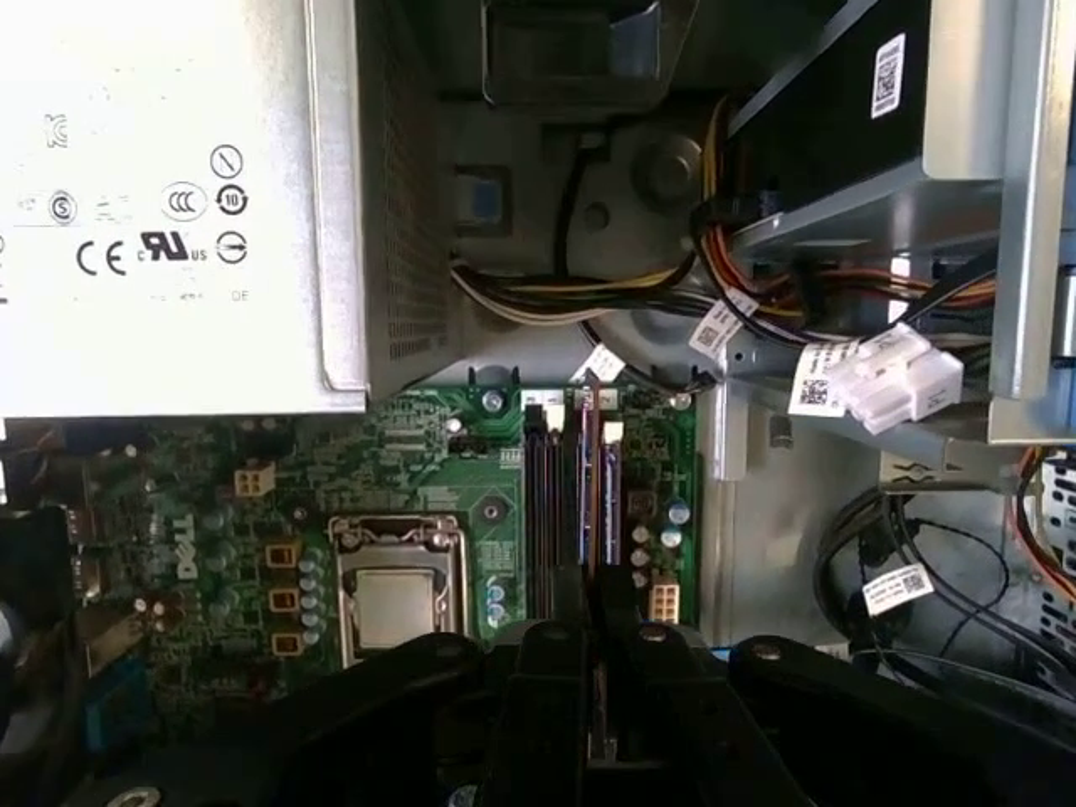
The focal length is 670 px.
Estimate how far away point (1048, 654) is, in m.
0.243
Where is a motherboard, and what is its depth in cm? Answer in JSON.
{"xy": [266, 550], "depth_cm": 25.8}
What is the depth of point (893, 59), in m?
0.115
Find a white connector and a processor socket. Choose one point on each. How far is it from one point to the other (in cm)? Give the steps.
White connector: at (898, 379), depth ≈ 13.7 cm
Processor socket: at (400, 564), depth ≈ 26.0 cm
Offset in the image plane ≈ 14.5 cm
Depth offset = 26.0 - 13.7 = 12.3 cm
Straight-line distance = √(offset in the image plane² + depth offset²) = √(14.5² + 12.3²) = 19.0 cm
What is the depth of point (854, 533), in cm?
27.1
